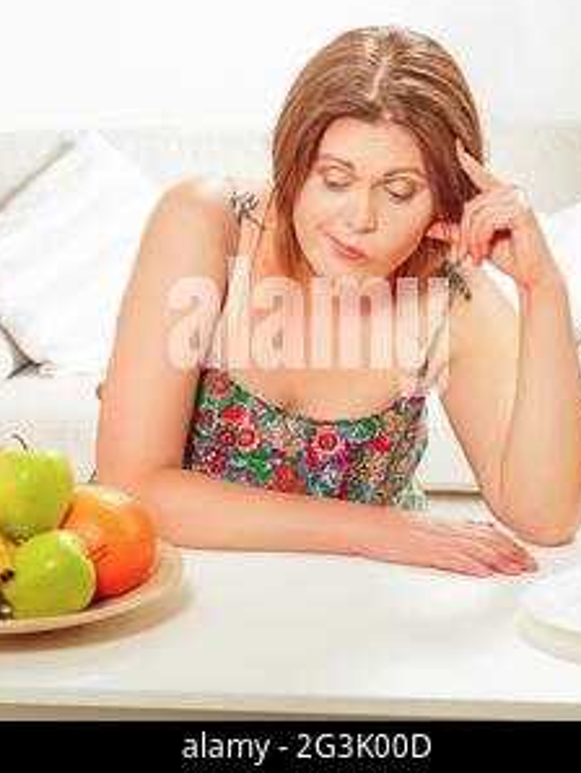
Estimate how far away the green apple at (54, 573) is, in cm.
231.3
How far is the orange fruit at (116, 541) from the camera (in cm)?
237.8
